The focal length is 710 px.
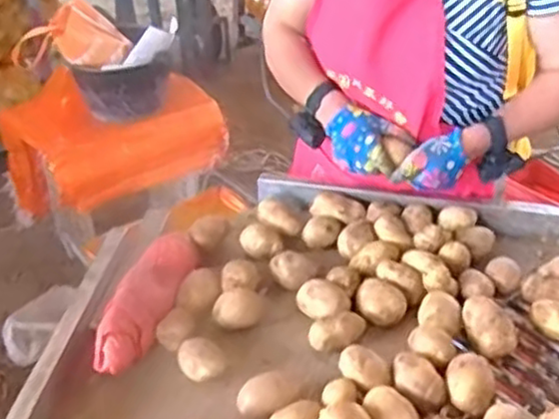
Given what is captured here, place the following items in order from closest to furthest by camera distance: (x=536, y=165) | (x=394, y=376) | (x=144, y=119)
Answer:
(x=394, y=376) → (x=536, y=165) → (x=144, y=119)

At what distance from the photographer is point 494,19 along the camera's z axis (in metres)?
1.039

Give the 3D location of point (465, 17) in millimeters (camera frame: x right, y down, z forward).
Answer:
(274, -283, 1034)

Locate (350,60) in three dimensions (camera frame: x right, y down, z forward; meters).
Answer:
(0.114, -0.238, 1.129)

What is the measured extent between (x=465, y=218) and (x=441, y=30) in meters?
0.302

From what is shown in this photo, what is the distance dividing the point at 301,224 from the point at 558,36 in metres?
0.492

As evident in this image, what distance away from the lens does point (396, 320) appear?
3.230 ft

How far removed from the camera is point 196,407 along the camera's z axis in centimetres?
88.5

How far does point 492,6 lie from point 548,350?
500 mm

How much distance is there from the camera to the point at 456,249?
41.63 inches

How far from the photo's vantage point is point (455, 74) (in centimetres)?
107.1

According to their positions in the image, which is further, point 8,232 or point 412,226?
point 8,232

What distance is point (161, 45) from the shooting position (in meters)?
1.942

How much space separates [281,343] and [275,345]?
11 mm

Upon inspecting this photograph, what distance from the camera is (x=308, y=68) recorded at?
1.273 meters

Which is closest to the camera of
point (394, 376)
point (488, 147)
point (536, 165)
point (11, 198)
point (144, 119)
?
point (394, 376)

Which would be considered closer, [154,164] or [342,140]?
[342,140]

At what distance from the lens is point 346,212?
1170 mm

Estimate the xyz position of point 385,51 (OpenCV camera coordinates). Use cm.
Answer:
(16.3, -24.3, 108.2)

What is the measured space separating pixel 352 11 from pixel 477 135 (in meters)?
0.276

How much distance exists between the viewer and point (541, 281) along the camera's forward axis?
3.346 ft

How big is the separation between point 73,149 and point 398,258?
1.137m

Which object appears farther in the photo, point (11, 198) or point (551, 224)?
point (11, 198)
